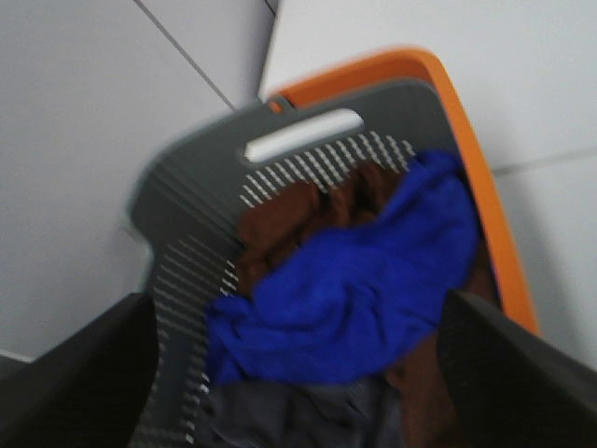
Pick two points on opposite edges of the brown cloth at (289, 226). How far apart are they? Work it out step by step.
Physical size: about 17.5 cm
Edges: (236, 259), (384, 170)
Size in pixels = sqrt((384 - 236)^2 + (259 - 170)^2) = 173 px
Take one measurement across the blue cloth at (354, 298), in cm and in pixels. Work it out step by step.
Physical size: about 12.3 cm
Edges: (312, 238), (397, 358)
Size in pixels = sqrt((397 - 312)^2 + (358 - 238)^2) = 147 px
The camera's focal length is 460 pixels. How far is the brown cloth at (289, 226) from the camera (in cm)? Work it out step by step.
Distance = focal length * physical size / size in pixels = 460 * 17.5 / 173 = 46.5 cm
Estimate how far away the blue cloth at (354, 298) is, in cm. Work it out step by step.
Distance = focal length * physical size / size in pixels = 460 * 12.3 / 147 = 38.5 cm
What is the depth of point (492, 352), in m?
0.094
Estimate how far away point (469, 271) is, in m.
0.337
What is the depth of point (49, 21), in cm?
44.8
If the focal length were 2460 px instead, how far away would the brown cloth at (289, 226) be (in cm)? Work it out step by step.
Distance = focal length * physical size / size in pixels = 2460 * 17.5 / 173 = 248.8 cm
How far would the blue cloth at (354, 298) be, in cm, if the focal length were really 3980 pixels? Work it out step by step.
Distance = focal length * physical size / size in pixels = 3980 * 12.3 / 147 = 333.0 cm
